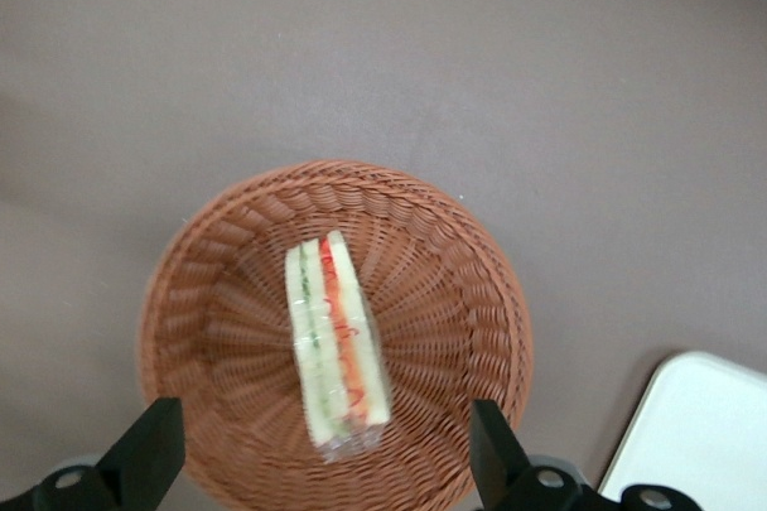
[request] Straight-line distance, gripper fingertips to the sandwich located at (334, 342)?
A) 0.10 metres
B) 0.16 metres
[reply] B
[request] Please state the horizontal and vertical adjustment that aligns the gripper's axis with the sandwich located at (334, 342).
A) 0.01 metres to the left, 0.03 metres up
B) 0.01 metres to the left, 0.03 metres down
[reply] B
